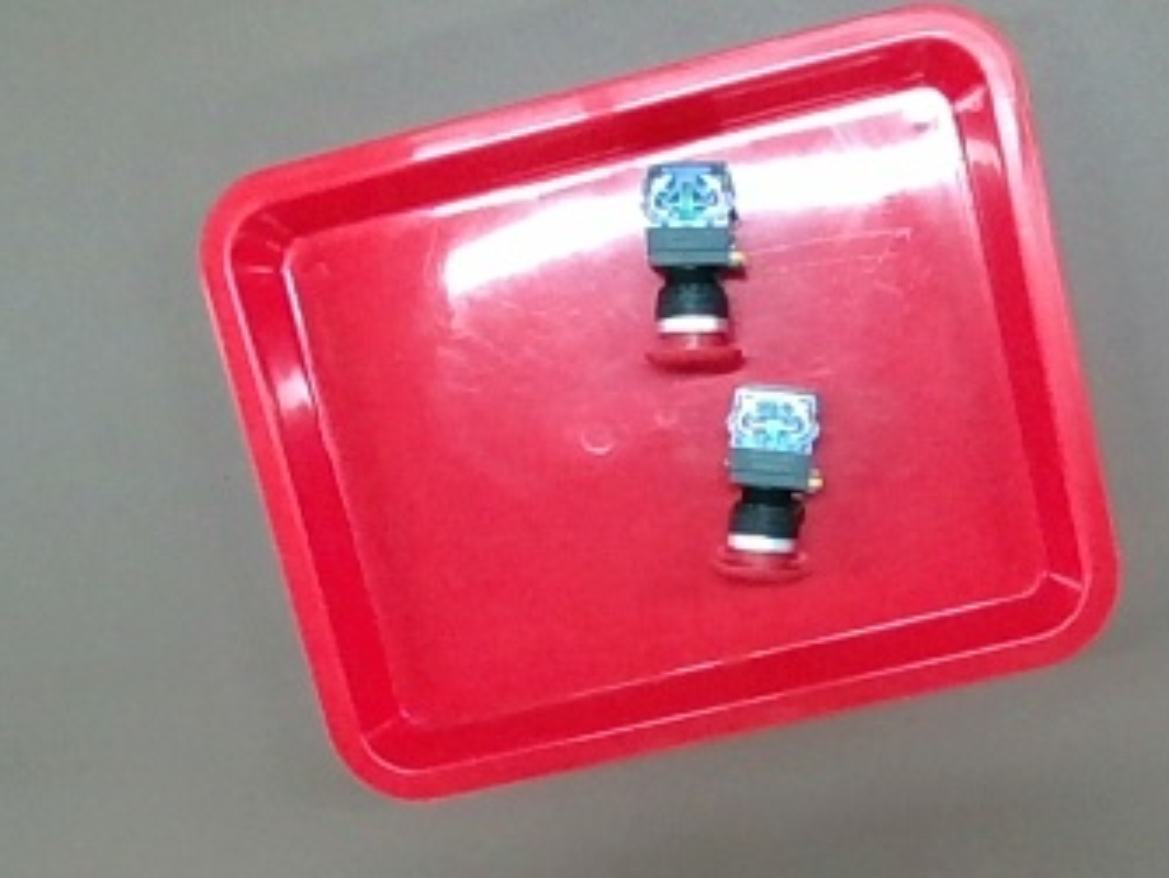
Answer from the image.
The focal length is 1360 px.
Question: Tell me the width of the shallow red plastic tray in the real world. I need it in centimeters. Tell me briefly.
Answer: 32.9 centimeters wide.

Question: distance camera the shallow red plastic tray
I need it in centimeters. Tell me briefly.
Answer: Maybe 57.7 centimeters.

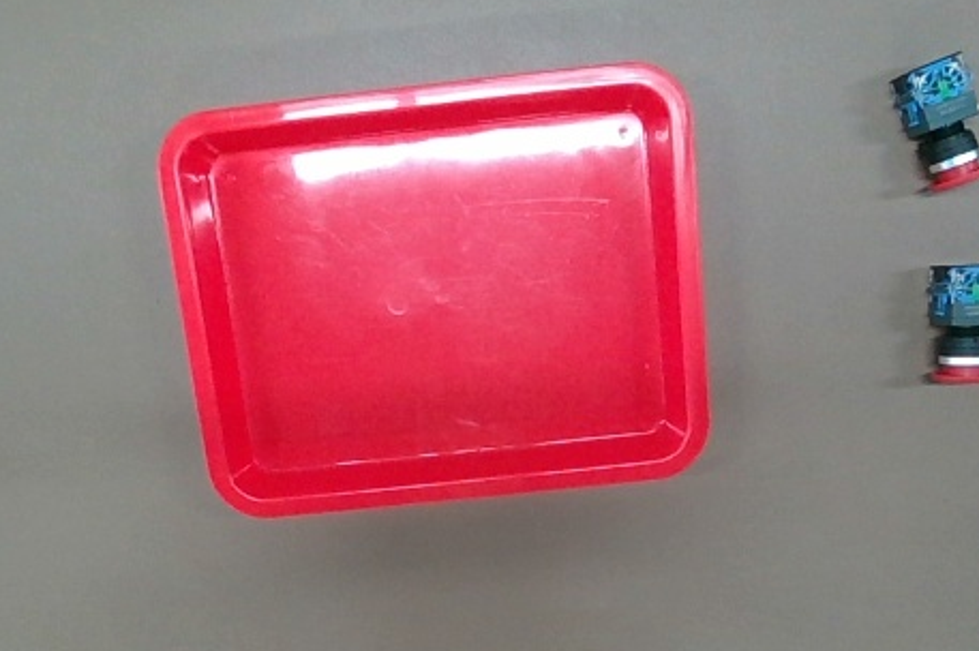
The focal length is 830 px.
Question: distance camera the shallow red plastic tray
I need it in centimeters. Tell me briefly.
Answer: Maybe 55.2 centimeters.

